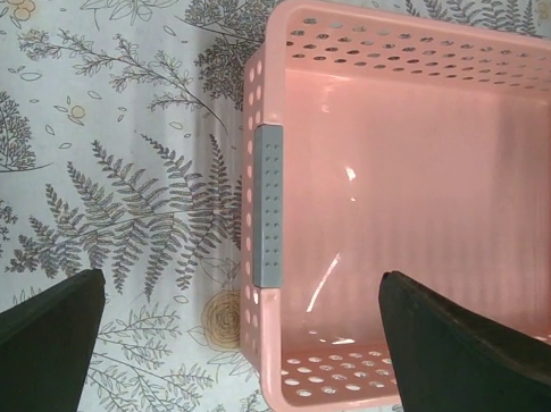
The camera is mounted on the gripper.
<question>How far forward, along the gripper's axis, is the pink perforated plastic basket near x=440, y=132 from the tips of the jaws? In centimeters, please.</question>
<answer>20.6 cm</answer>
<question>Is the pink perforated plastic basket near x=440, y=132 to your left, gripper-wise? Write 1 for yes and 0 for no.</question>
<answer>0</answer>
